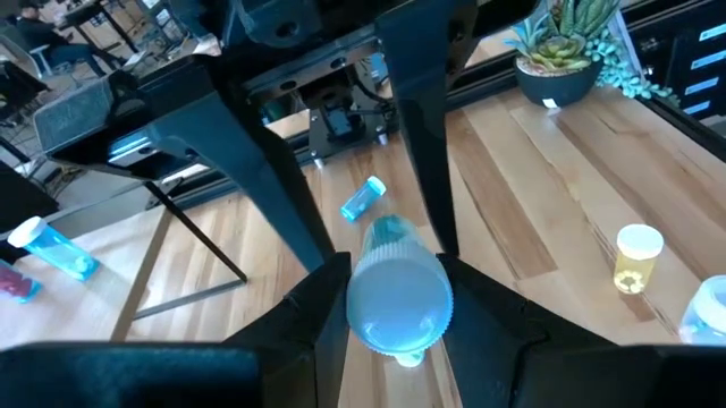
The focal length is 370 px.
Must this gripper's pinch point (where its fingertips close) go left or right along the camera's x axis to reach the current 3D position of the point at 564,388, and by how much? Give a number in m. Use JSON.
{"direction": "right", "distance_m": 0.017}

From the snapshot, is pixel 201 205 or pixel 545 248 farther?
pixel 201 205

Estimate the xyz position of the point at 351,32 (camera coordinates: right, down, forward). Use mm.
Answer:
(-4, -51, 106)

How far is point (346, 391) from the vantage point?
1.056 feet

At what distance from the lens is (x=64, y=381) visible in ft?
0.112

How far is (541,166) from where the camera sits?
41.9cm

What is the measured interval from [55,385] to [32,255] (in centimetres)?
48.7

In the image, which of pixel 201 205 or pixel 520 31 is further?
pixel 201 205

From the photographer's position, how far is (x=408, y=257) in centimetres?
8.5

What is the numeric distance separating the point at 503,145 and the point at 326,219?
246 mm

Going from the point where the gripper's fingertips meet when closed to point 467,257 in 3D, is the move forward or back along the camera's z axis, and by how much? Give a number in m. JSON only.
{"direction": "forward", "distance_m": 0.263}

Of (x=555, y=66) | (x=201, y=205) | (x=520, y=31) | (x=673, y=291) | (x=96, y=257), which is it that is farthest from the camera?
(x=201, y=205)

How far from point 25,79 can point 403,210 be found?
6.019m

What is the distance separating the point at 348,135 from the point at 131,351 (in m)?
0.543

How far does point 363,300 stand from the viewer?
0.277 ft

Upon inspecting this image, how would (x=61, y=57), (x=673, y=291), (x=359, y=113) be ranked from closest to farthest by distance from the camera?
(x=673, y=291) → (x=359, y=113) → (x=61, y=57)

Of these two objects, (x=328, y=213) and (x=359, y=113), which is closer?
(x=328, y=213)

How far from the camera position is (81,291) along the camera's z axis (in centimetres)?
31.2

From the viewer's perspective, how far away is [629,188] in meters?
0.360

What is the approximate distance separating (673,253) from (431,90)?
0.317 metres

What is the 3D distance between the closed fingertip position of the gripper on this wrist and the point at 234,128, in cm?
6.7

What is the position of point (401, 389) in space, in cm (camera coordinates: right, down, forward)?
(3.0, 15.3, 30.7)

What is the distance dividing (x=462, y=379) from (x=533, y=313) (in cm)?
2.7

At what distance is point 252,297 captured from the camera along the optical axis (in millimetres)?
439

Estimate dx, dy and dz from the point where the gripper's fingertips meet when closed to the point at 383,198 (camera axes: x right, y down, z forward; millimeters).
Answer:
(14, -30, 366)

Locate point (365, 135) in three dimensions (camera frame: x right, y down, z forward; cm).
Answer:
(0.1, -10.8, 55.5)

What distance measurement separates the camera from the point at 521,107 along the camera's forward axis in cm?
50.3
